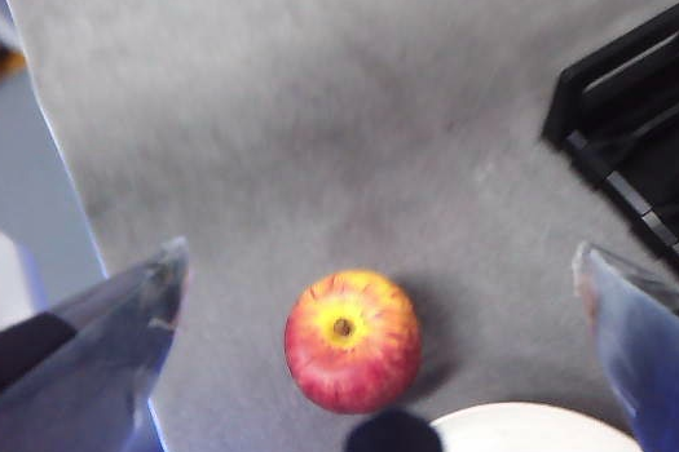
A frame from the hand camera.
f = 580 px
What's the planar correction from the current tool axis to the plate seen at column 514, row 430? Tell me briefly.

Shift 6.5 centimetres right and 16.8 centimetres down.

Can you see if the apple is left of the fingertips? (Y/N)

Y

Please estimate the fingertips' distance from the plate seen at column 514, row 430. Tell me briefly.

21.1 centimetres, roughly.

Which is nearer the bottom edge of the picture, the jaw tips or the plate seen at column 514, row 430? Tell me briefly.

The plate seen at column 514, row 430 is closer to the bottom edge than the jaw tips.

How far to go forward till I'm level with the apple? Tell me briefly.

About 11.6 centimetres, forward only.

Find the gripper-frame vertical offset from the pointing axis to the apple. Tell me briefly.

I'd say 11.4 centimetres down.

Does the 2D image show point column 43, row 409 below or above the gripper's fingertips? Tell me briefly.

Point column 43, row 409 appears below the gripper's fingertips in the 2D image.

